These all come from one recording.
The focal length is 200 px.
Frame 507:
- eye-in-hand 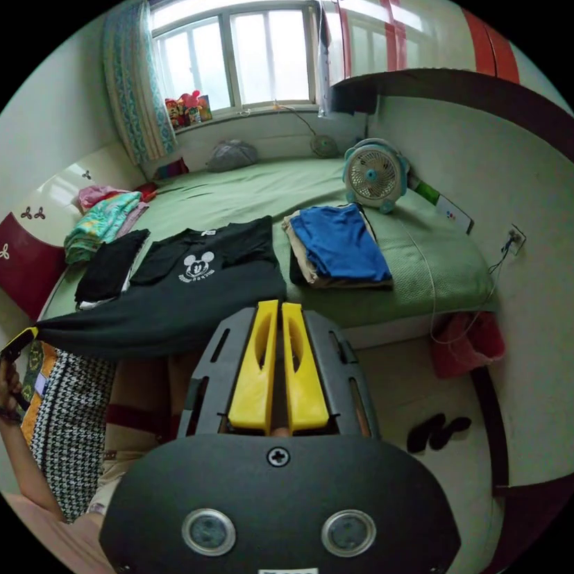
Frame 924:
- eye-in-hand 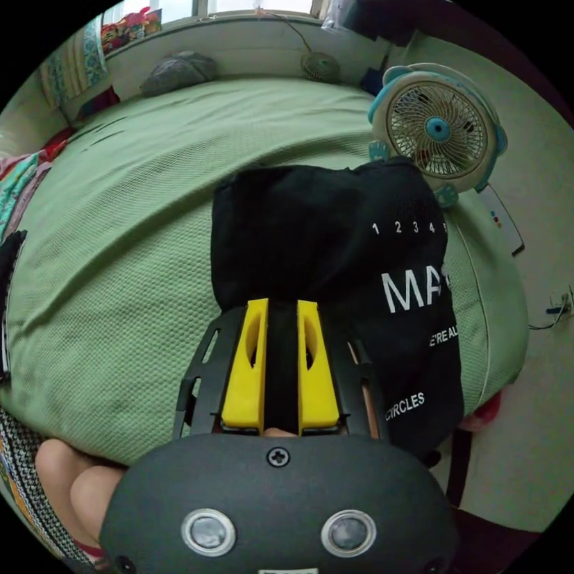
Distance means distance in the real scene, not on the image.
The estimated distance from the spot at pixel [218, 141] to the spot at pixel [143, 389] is 51.7cm.
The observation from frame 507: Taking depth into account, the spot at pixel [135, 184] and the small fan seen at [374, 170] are 213.0cm apart.
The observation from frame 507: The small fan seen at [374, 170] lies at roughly 77.1cm from the camera.
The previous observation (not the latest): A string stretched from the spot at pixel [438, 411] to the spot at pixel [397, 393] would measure 27.8cm.
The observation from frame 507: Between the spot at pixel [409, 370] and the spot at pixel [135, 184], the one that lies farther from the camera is the spot at pixel [135, 184].
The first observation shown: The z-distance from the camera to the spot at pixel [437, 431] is 63.2cm.
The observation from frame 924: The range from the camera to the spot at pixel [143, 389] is 19.1cm.
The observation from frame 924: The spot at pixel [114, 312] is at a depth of 22.2cm.
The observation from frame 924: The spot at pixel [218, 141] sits 38.4cm from the camera.
